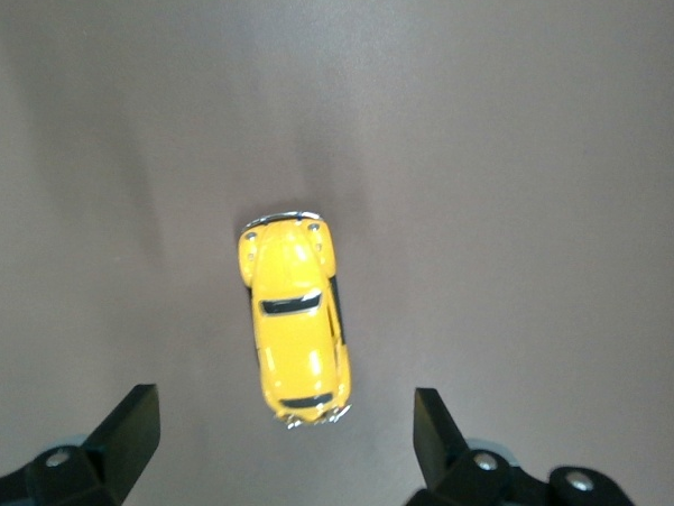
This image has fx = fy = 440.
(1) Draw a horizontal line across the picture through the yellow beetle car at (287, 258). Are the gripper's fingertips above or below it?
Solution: Below.
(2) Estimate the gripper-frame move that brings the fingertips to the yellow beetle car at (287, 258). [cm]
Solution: Left by 0.3cm; up by 4.5cm; forward by 4.5cm.
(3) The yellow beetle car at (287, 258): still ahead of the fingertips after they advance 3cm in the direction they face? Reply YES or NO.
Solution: YES.
